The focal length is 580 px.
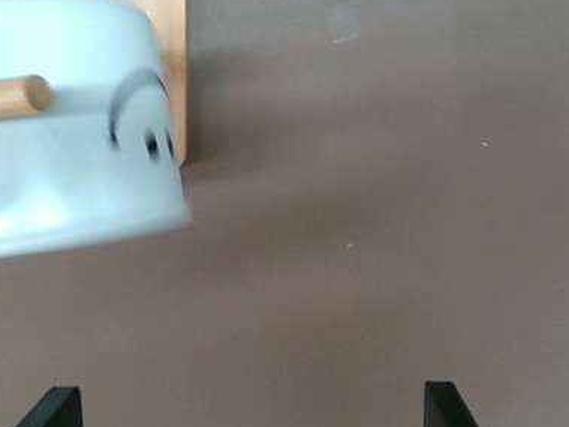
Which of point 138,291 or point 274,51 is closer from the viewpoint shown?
point 274,51

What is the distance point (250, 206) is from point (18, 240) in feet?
1.059

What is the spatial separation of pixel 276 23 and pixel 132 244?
0.226 metres

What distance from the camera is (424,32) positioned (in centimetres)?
46.7

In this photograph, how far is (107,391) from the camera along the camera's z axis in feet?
1.806

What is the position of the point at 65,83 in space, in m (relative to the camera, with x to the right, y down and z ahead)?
(-0.068, -0.040, 0.177)

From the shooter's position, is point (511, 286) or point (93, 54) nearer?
point (93, 54)

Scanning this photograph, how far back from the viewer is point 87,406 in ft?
1.819

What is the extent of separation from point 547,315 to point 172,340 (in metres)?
0.348

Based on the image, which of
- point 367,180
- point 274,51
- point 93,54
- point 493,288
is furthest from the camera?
point 493,288

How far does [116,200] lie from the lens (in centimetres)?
19.1

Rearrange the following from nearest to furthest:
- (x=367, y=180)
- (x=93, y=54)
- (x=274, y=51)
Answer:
(x=93, y=54) → (x=274, y=51) → (x=367, y=180)

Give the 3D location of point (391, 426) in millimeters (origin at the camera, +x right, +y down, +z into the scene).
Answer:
(104, 205, 571)

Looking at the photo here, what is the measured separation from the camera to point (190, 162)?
0.492 m

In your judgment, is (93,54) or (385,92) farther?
(385,92)

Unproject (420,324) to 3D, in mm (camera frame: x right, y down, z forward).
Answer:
(125, 102, 541)

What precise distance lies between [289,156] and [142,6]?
16.9cm

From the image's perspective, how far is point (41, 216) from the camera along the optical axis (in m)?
0.184

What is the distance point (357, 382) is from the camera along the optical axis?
1.826 ft

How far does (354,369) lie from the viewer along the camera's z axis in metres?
0.552

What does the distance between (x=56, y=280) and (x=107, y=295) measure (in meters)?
0.046

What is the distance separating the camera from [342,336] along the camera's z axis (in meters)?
0.542

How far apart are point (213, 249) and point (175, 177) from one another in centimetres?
30.3
